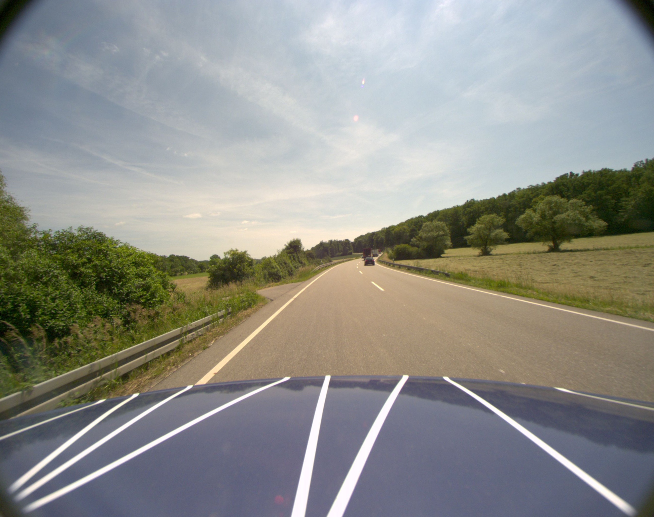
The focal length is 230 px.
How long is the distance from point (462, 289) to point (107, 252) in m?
13.9

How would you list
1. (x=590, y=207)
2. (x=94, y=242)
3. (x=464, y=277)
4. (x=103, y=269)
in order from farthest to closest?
(x=590, y=207)
(x=464, y=277)
(x=94, y=242)
(x=103, y=269)

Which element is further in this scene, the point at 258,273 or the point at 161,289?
the point at 258,273

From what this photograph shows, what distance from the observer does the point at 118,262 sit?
738 cm

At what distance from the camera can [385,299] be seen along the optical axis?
9036mm

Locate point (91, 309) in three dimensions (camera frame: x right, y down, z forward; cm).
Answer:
(-632, 129, 613)

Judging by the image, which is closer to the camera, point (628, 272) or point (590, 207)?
point (628, 272)

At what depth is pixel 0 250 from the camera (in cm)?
527

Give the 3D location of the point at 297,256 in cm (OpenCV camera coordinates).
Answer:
(-472, -68, 3548)

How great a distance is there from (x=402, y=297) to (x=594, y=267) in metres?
29.9

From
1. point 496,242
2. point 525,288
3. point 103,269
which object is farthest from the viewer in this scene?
point 496,242

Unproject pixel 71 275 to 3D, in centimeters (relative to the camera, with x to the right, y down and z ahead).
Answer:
(-709, 40, 634)

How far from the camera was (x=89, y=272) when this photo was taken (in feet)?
21.6

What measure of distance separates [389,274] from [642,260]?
33.2 m

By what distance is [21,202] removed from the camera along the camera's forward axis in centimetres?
1913

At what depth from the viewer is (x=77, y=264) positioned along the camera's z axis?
640 centimetres

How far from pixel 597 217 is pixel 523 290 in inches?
2731

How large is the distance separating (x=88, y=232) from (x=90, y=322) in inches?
120

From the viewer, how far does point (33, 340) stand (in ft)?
15.5

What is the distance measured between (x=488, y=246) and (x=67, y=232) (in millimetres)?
86014

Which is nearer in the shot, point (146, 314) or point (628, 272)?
point (146, 314)

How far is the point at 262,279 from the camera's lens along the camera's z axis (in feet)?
72.1

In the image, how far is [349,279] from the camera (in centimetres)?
1685
